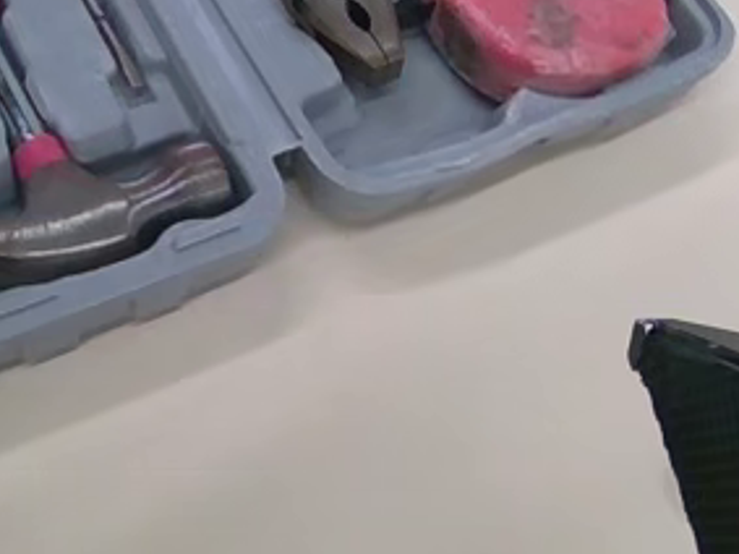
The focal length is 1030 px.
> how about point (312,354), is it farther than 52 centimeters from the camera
no
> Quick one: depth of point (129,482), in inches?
Roughly 8.3 inches.
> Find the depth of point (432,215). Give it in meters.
I'd estimate 0.258 meters.
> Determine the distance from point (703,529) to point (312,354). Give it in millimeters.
It comes to 142 millimeters.
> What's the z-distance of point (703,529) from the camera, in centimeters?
Close to 9.7 centimeters.
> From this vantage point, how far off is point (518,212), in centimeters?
Close to 26.4 centimeters.
